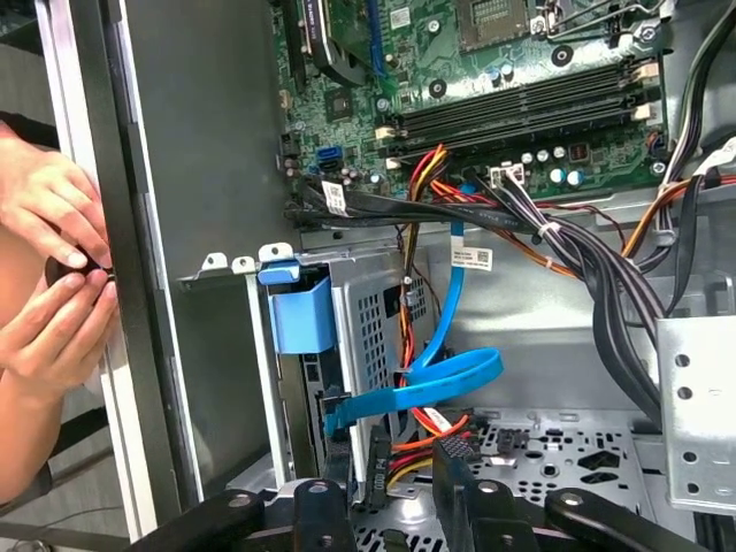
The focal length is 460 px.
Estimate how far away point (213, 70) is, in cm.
27.0
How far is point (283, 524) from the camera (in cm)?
10.5
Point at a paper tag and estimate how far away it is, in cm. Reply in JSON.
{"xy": [334, 190], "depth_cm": 24.8}
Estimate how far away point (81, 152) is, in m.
0.469
